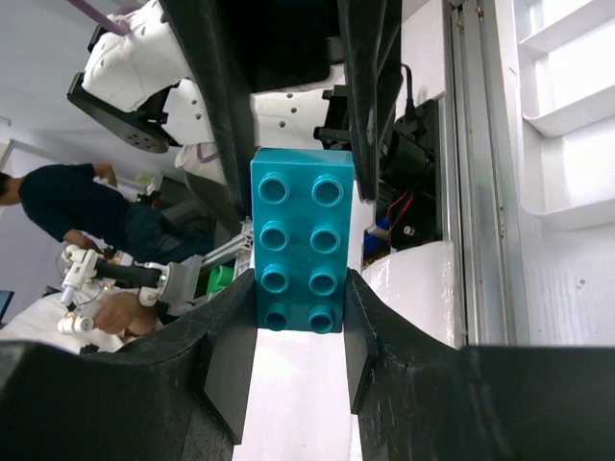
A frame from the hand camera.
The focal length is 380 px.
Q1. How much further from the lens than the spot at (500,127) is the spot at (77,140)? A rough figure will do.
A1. 89 inches

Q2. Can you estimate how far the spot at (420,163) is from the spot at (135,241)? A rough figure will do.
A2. 85 inches

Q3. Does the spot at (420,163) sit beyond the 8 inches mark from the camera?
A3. yes

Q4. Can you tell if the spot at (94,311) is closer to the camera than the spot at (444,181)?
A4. no

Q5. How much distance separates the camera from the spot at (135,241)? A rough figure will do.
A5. 88 inches

